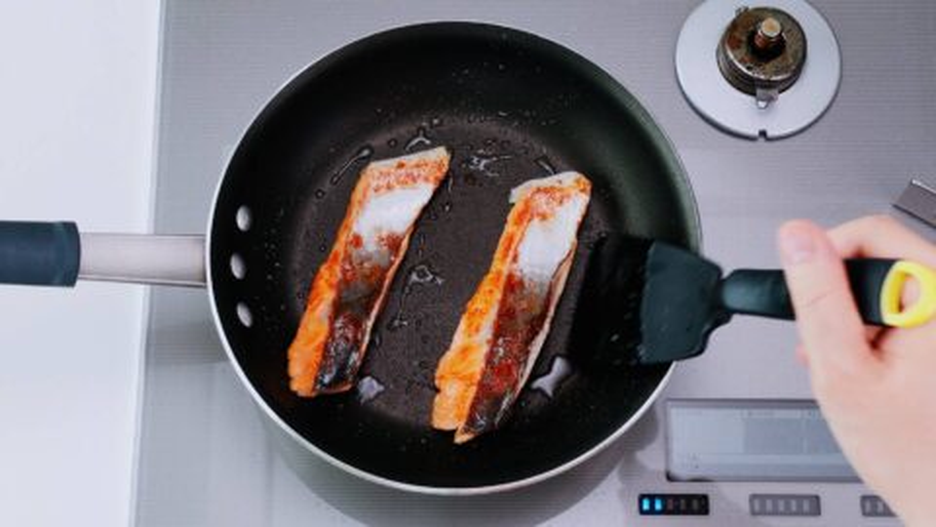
<question>Measure how far the salmon fillet seen at (511, 307) and the digital display seen at (751, 442) are from each other. [centimetres]</question>
<answer>15.0</answer>
<question>What is the distance between the camera and the salmon fillet seen at (511, 307) in centimetres?</question>
<answer>81.4</answer>
<question>I'm wondering how far the spot at pixel (10, 254) is from the spot at pixel (199, 397). [centimetres]</question>
<answer>13.9</answer>
<question>So how far is the spot at pixel (77, 323) from the spot at pixel (470, 225) in centimetres?</question>
<answer>22.3</answer>
<question>How far from the camera would you say the digital display seen at (751, 442) is in centimetres?</question>
<answer>82.0</answer>
